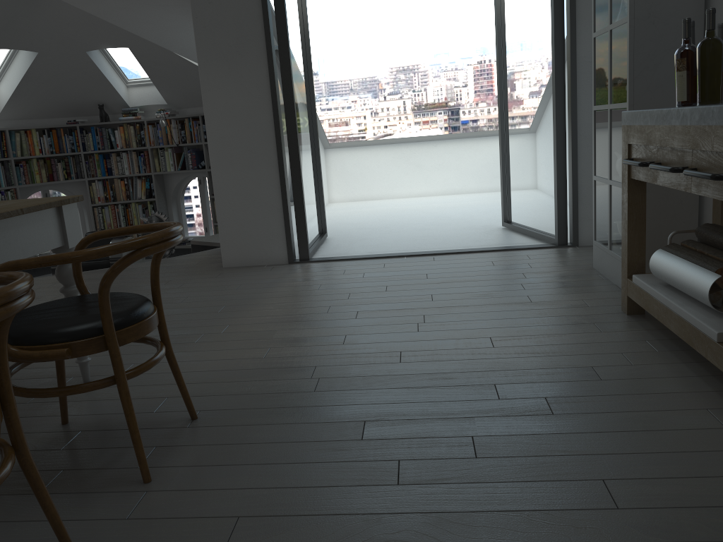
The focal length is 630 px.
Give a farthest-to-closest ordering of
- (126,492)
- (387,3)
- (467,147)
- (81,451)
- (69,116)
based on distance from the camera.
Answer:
(387,3), (69,116), (467,147), (81,451), (126,492)

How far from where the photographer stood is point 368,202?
8472mm

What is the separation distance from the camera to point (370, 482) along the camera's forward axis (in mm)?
1764

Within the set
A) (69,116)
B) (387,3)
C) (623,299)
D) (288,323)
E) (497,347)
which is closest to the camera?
(497,347)

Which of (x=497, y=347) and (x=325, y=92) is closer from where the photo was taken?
(x=497, y=347)

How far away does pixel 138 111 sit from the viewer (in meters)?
9.07

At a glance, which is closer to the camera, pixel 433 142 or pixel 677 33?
pixel 677 33

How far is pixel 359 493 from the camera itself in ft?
5.62

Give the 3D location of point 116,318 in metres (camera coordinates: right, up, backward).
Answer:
(-0.73, -0.20, -1.87)

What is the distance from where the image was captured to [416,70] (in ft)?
67.8

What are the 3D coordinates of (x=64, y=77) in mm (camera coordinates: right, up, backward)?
(-3971, 2341, -8370)

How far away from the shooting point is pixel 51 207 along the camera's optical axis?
7.85 ft

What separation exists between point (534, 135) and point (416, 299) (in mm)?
19437

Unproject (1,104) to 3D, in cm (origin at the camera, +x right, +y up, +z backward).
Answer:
(-483, 198, -839)

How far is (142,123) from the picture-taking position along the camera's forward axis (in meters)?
9.08

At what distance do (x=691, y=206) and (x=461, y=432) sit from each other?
6.66ft

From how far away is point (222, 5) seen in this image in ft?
14.8

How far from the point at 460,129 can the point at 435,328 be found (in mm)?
18389

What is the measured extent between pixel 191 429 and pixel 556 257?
295 centimetres

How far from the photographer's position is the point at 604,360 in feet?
8.15

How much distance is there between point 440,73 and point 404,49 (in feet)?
4.77

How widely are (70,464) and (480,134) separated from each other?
7.12m

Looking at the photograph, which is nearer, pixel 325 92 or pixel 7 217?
pixel 7 217
